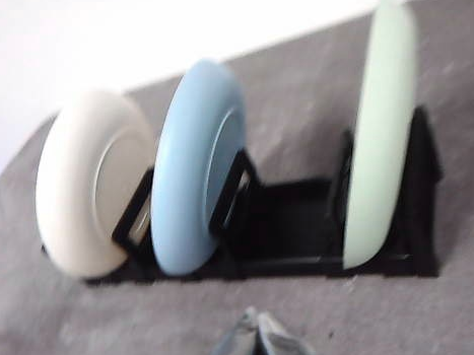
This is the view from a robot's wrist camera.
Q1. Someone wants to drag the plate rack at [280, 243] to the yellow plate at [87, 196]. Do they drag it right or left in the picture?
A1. left

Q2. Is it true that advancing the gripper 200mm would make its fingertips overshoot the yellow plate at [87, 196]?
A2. no

